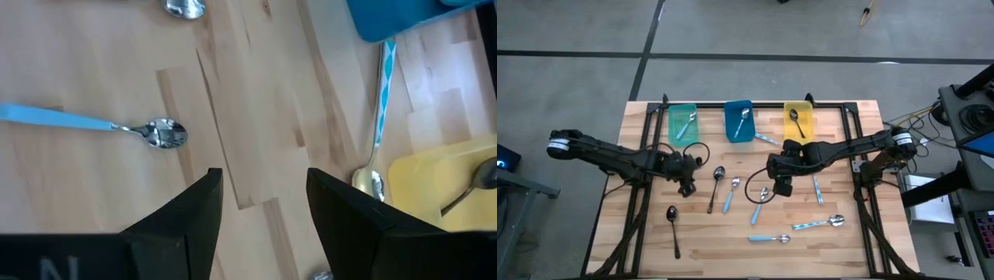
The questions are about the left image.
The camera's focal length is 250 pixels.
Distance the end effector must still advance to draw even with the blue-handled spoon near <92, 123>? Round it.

12 centimeters

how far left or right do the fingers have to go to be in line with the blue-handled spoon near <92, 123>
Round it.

15 centimeters to the left

